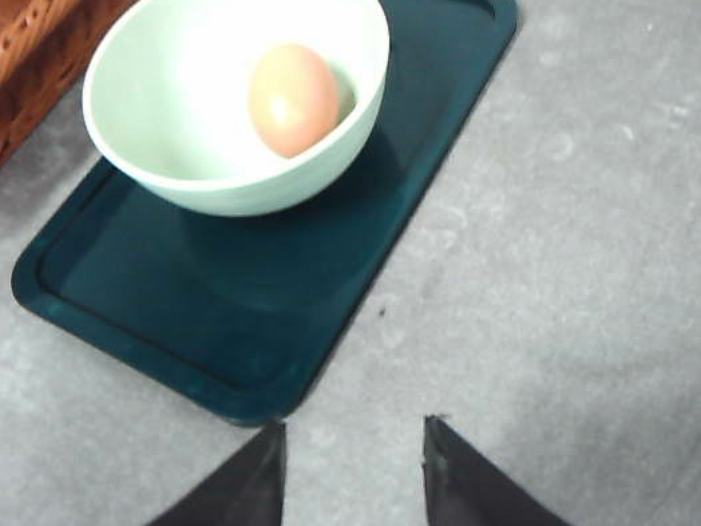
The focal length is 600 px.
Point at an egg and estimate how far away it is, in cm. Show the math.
Pixel: (292, 83)
Opposite edges: (252, 117), (334, 76)
Apparent size = √((334 - 252)² + (117 - 76)²) = 92 px
True size ≈ 4.2 cm
Distance from the camera = focal length × true size / apparent size = 600 × 4.2 / 92 = 27.4 cm
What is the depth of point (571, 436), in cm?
23.1
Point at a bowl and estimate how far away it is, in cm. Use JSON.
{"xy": [170, 70], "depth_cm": 29.6}
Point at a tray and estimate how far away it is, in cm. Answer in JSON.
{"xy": [226, 308], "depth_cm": 27.3}
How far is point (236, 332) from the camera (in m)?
0.267
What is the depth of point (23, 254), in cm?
30.1
